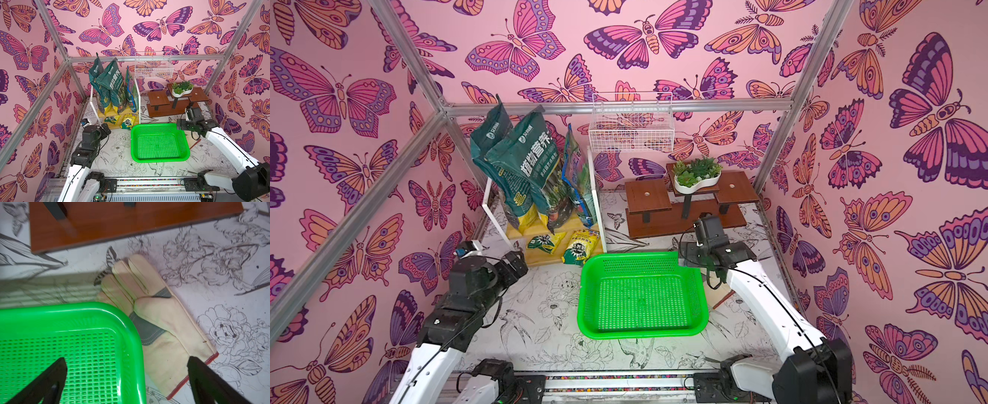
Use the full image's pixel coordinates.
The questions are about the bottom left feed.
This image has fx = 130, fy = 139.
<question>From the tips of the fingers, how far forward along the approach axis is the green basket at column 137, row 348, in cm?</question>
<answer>approximately 5.0cm</answer>
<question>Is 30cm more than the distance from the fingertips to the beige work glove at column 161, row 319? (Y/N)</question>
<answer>Y</answer>
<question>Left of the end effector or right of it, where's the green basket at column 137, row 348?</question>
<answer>right</answer>
